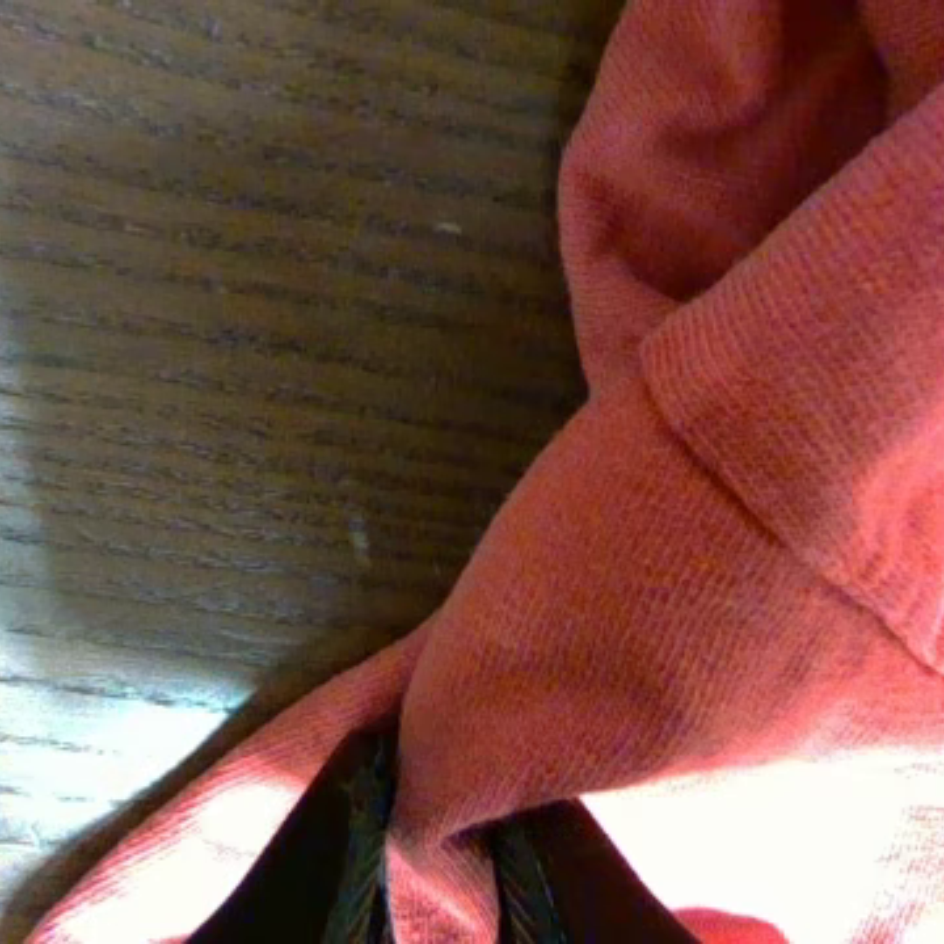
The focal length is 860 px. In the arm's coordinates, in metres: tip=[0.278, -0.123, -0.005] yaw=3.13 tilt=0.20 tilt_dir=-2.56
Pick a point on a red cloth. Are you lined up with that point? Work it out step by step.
Red cloth: pixel (848, 625)
Where the gripper would land: (430, 775)
Error right in the image ≈ 0.042 m
Error up in the image ≈ 0.020 m
Image right, in the arm's axes = (cos(yaw), sin(yaw)) = (cos(3.13), sin(3.13)) = (-1.000, 0.012)
Image up, in the arm's axes = (-sin(yaw), cos(yaw)) = (-0.012, -1.000)
Move = error right × image right + error up × image up = 0.042 × (-1.000, 0.012) + 0.020 × (-0.012, -1.000) = (-0.042, -0.019) m
Target = tip + move = (0.278, -0.123) + (-0.042, -0.019) = (0.236, -0.142) m
Length of the move = √((-0.042)² + (-0.019)²) = 0.046 m
Lined up (within 0.02 m)? 0.046 ≥ 0.02, so no
